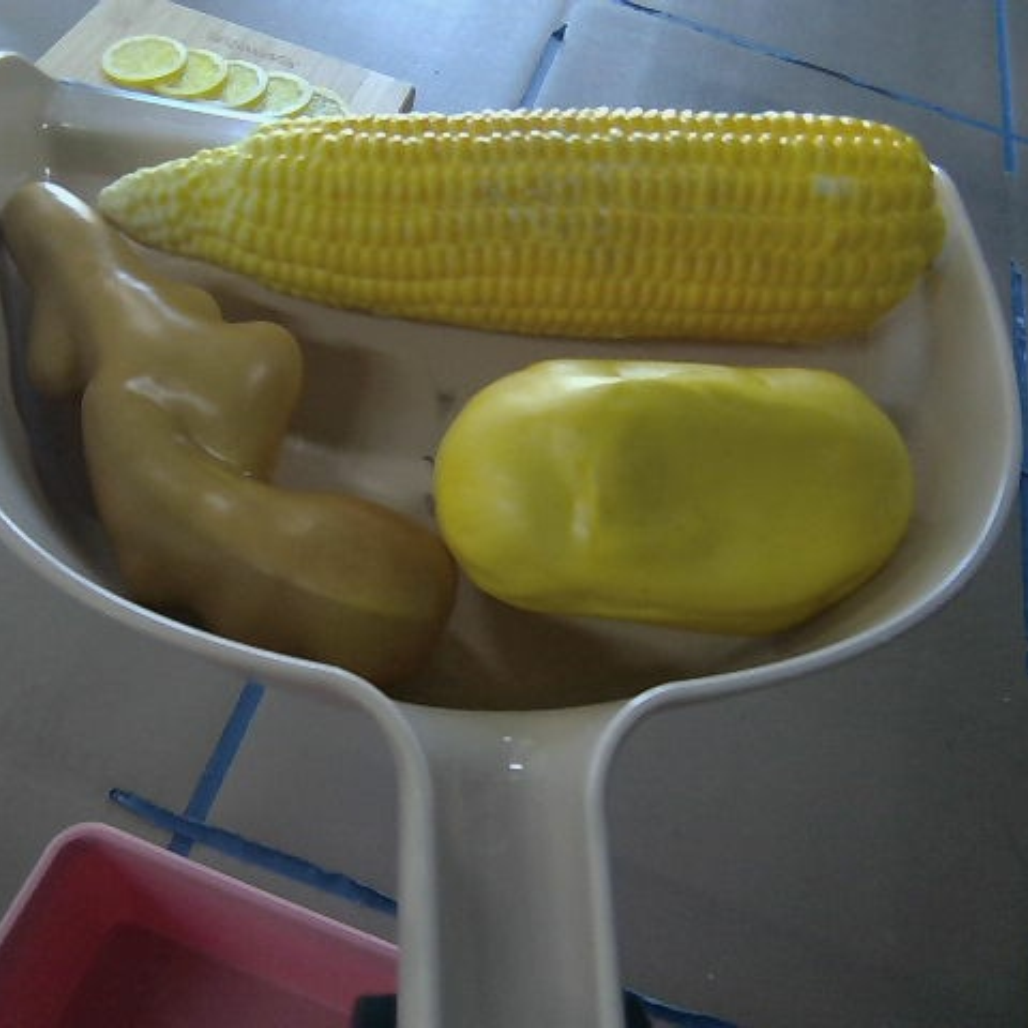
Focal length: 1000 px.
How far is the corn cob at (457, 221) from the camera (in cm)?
21.5
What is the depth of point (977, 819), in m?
0.50
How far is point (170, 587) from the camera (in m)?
0.18
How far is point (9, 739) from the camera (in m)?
0.44
